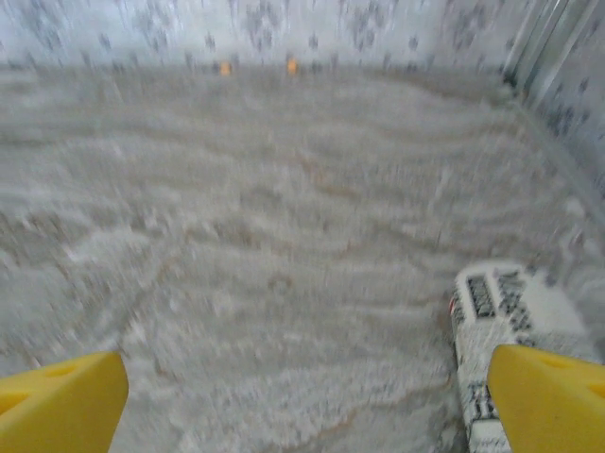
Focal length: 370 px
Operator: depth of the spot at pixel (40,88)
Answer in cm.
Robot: 37.1 centimetres
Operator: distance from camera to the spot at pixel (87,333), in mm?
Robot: 206 millimetres
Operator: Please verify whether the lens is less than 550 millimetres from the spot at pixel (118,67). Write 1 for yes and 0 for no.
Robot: 1
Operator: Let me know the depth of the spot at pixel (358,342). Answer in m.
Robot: 0.207 metres
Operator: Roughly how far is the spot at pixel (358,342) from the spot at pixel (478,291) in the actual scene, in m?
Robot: 0.070 metres
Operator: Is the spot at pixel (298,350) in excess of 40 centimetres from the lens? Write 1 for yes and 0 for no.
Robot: 0
